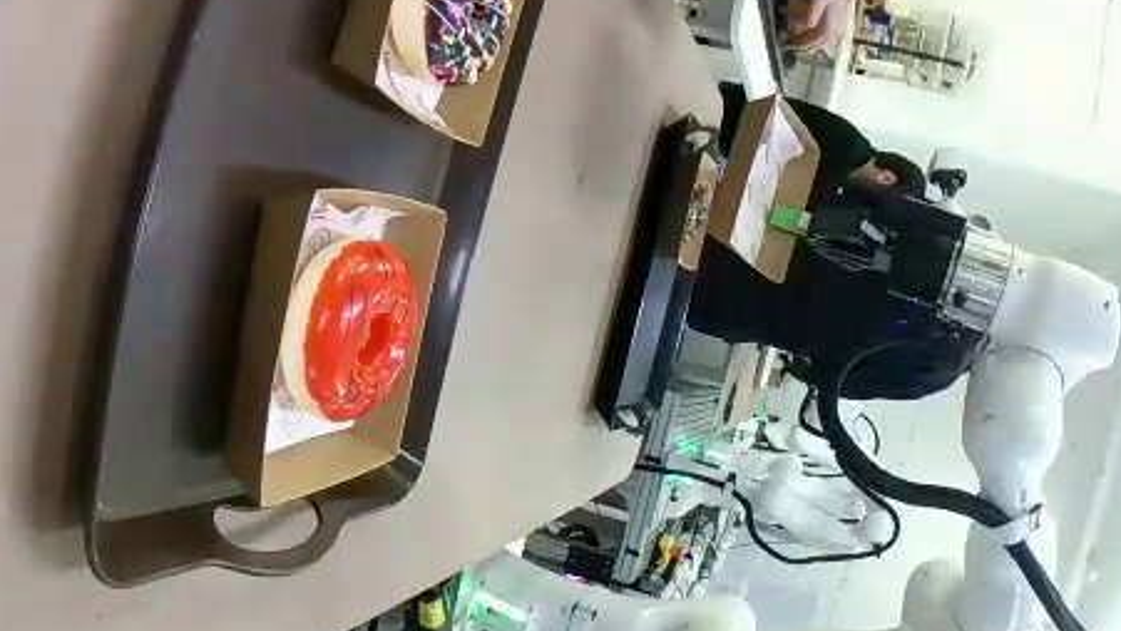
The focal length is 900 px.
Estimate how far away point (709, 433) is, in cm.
298.1
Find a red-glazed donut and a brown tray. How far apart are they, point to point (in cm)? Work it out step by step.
Red-glazed donut: at (351, 331), depth ≈ 41.2 cm
Brown tray: at (257, 115), depth ≈ 34.9 cm
Gap across the image ≈ 9.5 cm
Depth gap = 41.2 - 34.9 = 6.3 cm
Total distance = √(gap across the image² + depth gap²) = √(9.5² + 6.3²) = 11.4 cm
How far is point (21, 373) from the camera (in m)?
0.261
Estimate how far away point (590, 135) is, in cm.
78.0
